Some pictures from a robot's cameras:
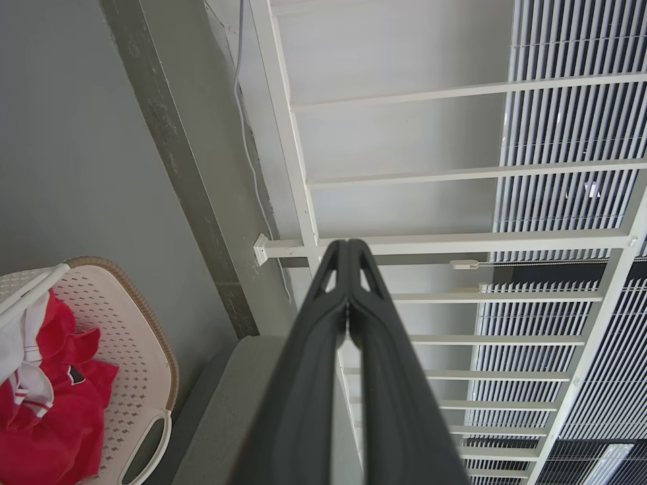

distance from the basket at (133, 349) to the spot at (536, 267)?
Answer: ~101.9 cm
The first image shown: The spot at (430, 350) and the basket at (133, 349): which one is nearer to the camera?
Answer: The basket at (133, 349)
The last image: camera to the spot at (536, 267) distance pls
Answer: ~94.8 cm
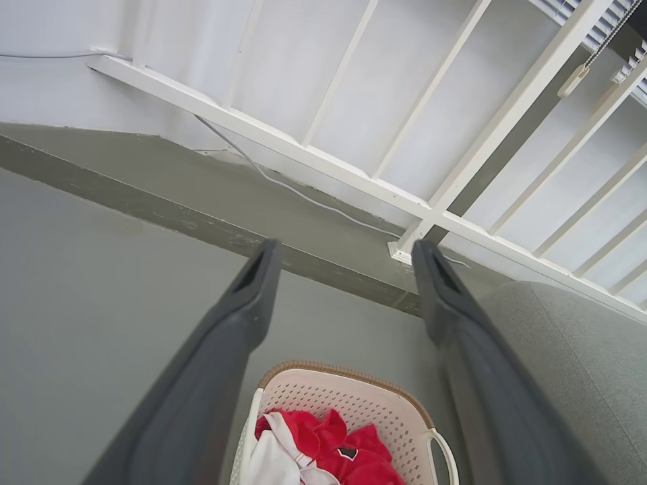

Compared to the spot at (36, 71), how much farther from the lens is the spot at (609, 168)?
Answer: ~33.1 cm
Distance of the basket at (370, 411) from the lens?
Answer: ~53.8 cm
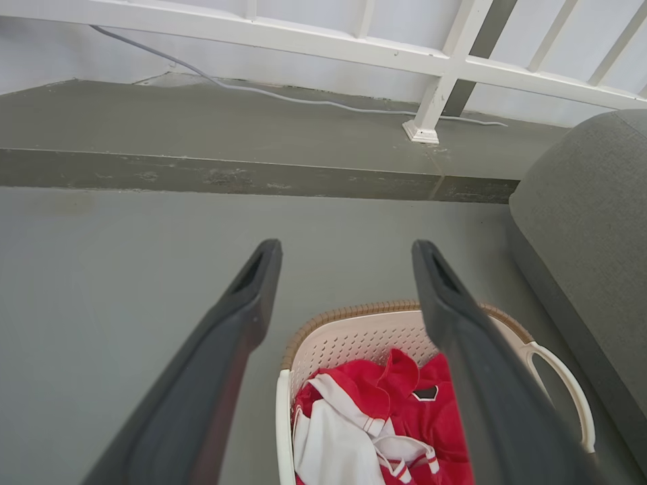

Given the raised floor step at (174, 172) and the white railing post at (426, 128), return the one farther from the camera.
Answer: The white railing post
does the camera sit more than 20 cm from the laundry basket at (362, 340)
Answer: Yes
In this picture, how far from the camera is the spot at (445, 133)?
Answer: ~78.1 cm
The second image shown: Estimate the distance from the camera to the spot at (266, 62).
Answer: ~86.1 cm
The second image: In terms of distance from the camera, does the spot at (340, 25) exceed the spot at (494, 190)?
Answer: No
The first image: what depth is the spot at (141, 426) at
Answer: ~46.8 cm
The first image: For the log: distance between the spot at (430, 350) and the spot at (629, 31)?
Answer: ~106.3 cm
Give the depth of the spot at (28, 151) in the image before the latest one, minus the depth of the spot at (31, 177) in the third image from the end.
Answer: 18.8 cm
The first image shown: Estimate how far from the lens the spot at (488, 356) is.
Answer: ~112.6 cm
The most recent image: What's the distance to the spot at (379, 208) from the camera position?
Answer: ~66.1 cm
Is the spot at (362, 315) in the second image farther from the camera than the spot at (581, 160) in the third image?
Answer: Yes
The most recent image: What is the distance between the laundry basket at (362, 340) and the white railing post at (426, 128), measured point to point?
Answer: ~53.2 cm
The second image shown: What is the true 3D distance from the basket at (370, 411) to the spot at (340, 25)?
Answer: ~86.5 cm
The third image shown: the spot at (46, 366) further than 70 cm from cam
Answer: No
